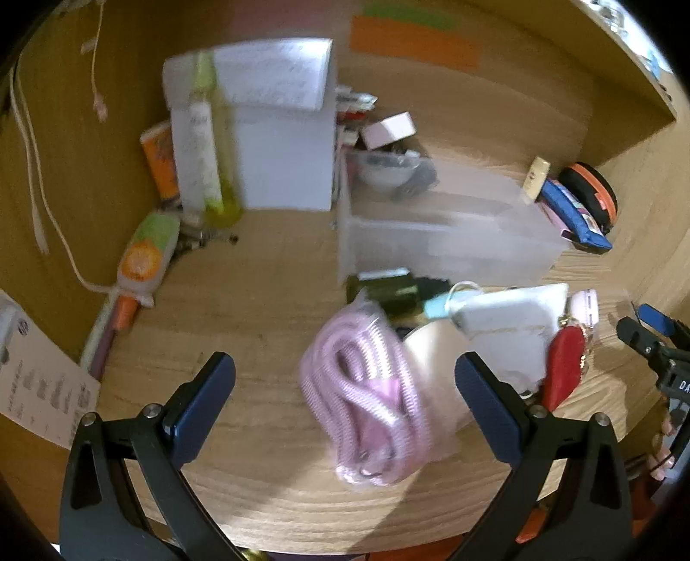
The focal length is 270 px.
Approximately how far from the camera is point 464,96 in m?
0.320

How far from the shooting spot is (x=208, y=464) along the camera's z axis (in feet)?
0.452

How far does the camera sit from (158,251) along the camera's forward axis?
0.225m

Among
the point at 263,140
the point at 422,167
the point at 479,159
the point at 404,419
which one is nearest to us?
the point at 404,419

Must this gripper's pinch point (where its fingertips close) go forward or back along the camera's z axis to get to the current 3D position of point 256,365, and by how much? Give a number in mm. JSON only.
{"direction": "forward", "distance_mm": 62}

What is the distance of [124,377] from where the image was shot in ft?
0.532

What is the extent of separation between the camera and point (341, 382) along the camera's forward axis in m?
0.137

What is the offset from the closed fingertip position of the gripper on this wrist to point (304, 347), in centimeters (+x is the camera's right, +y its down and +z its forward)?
(-3.1, 1.2, 7.6)

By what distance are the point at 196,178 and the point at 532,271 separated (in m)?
0.384

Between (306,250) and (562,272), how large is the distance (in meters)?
0.341

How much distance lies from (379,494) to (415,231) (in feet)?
0.653

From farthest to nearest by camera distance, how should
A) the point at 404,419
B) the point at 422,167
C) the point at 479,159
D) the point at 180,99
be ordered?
the point at 479,159, the point at 422,167, the point at 180,99, the point at 404,419

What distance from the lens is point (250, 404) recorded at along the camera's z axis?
0.172 meters

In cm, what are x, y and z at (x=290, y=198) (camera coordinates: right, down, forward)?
(-6.6, -10.8, 30.7)

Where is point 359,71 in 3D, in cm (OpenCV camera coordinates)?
(2.1, -30.4, 28.4)

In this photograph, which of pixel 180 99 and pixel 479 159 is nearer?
pixel 180 99

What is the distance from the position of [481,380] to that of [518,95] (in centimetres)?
52.8

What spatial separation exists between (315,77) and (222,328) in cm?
22.4

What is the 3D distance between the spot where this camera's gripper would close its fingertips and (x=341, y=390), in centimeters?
2.2

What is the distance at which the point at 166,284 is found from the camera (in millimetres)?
230

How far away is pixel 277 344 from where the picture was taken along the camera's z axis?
0.205m

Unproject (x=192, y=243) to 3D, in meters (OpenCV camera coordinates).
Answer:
(-0.171, -0.049, 0.262)

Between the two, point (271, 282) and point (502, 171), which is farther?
point (502, 171)

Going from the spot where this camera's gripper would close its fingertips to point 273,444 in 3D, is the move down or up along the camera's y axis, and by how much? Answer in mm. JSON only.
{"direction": "down", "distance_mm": 73}

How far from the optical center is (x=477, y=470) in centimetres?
14.3

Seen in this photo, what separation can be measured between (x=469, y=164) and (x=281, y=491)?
0.555 m
